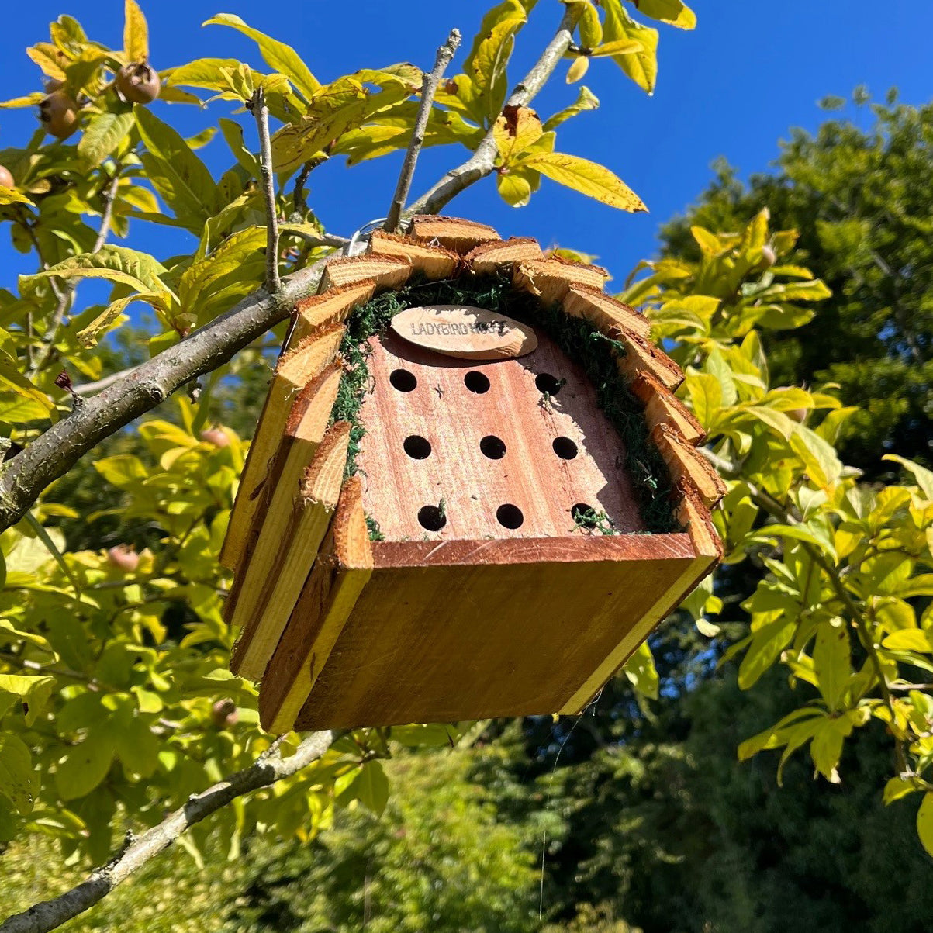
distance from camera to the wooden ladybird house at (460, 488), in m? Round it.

It's roughly 0.44 meters from the lens.

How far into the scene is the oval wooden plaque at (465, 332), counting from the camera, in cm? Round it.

It's about 47 centimeters away.

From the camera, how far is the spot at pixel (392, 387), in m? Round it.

Maybe 0.46 meters.

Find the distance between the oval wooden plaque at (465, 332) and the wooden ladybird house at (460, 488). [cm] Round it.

Best guess: 6 centimeters.

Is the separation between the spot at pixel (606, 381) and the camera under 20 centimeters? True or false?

false

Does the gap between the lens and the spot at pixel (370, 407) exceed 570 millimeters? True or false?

false

